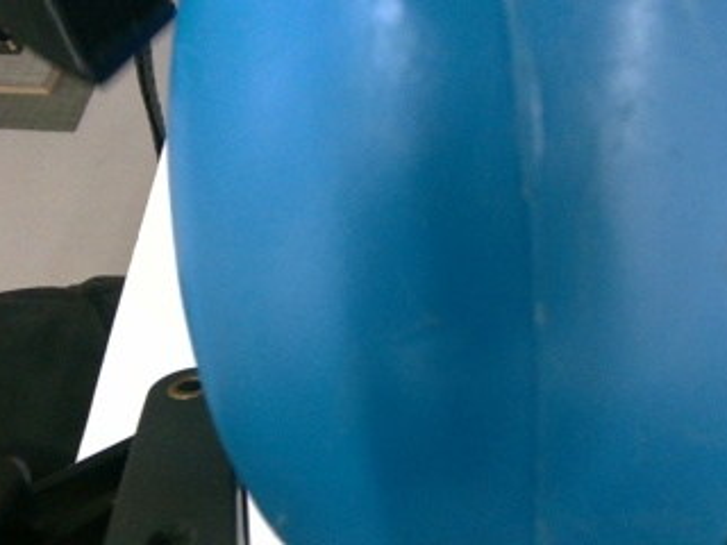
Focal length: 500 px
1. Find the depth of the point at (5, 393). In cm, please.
39
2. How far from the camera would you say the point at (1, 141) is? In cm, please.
126
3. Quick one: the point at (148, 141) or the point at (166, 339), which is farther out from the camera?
point at (148, 141)
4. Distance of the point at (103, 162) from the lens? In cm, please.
121
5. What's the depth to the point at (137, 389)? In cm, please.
29
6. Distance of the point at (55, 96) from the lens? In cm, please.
132
